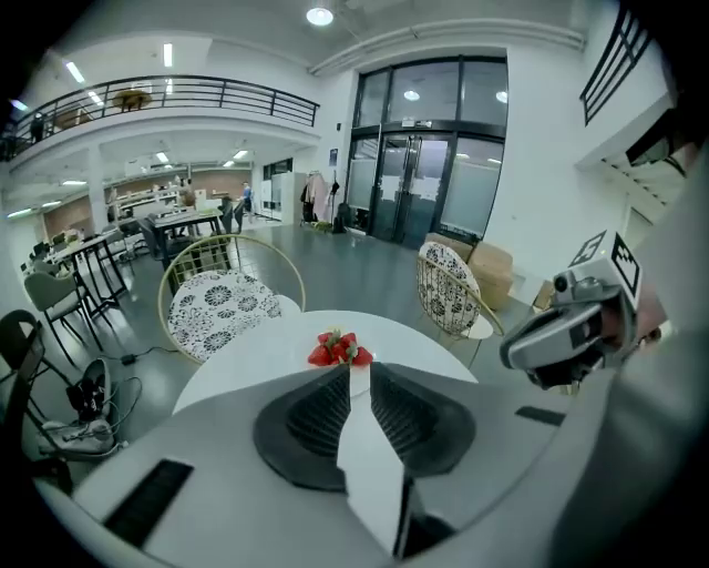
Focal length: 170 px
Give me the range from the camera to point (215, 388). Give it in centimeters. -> Its depth is about 18.2 cm.
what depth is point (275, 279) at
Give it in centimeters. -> About 197.4 cm from the camera.
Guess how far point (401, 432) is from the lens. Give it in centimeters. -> 6.9 cm or so.
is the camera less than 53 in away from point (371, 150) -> No
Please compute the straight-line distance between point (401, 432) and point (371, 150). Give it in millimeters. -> roughly 4562 mm
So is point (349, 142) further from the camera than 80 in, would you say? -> Yes
